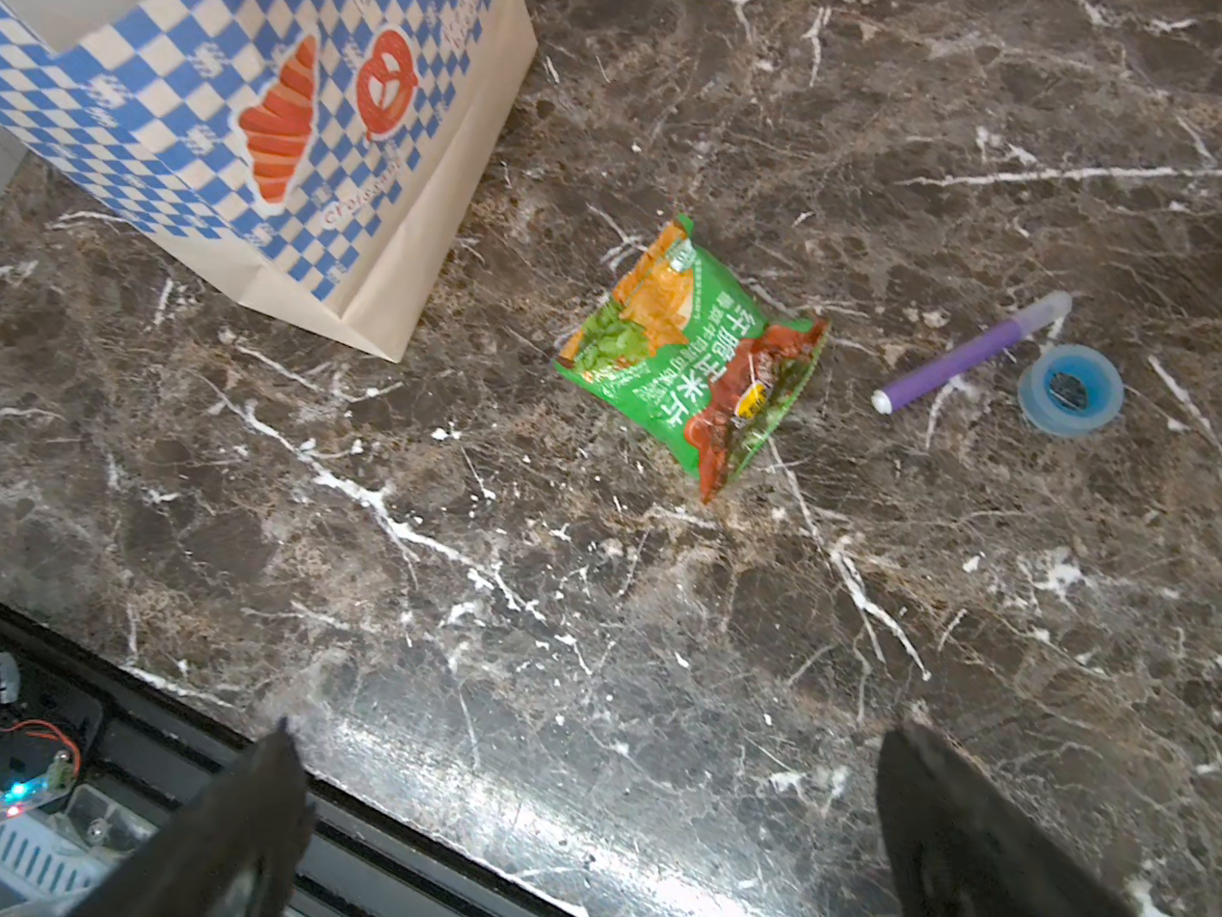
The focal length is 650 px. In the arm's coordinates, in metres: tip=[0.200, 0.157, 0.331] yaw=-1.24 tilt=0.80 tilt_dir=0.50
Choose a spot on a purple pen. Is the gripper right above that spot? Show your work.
Purple pen: pixel (972, 354)
Spot straight below the gripper: (688, 663)
Error right in the image ≈ 0.183 m
Error up in the image ≈ 0.170 m
Image right, in the arm's axes = (cos(yaw), sin(yaw)) = (cos(-1.24), sin(-1.24)) = (0.325, -0.946)
Image up, in the arm's axes = (-sin(yaw), cos(yaw)) = (0.946, 0.325)
Move = error right × image right + error up × image up = 0.183 × (0.325, -0.946) + 0.170 × (0.946, 0.325) = (0.220, -0.118) m
Goal = tip + move = (0.200, 0.157) + (0.220, -0.118) = (0.420, 0.039) m
Distance to move = √(0.220² + (-0.118)²) = 0.250 m
Lined up (within 0.02 m)? 0.250 ≥ 0.02, so no
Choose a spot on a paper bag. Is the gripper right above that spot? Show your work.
Paper bag: pixel (312, 121)
Spot straight below the gripper: (688, 663)
Error right in the image ≈ -0.160 m
Error up in the image ≈ 0.231 m
Image right, in the arm's axes = (cos(yaw), sin(yaw)) = (cos(-1.24), sin(-1.24)) = (0.325, -0.946)
Image up, in the arm's axes = (-sin(yaw), cos(yaw)) = (0.946, 0.325)
Move = error right × image right + error up × image up = -0.160 × (0.325, -0.946) + 0.231 × (0.946, 0.325) = (0.167, 0.226) m
Goal = tip + move = (0.200, 0.157) + (0.167, 0.226) = (0.367, 0.383) m
Distance to move = √(0.167² + 0.226²) = 0.281 m
Lined up (within 0.02 m)? 0.281 ≥ 0.02, so no
